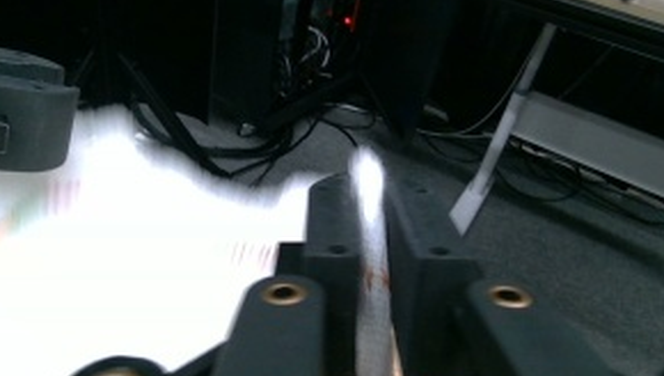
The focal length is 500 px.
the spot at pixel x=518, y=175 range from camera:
180 cm
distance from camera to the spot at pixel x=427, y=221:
9 cm
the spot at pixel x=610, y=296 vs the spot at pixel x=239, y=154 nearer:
the spot at pixel x=610, y=296
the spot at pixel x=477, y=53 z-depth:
179 cm
